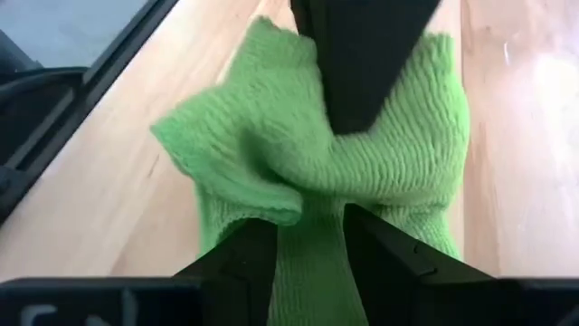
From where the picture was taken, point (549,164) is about 14cm away.
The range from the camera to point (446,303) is 5cm.
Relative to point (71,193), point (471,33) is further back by 6cm.
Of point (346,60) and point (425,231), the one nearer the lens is point (346,60).
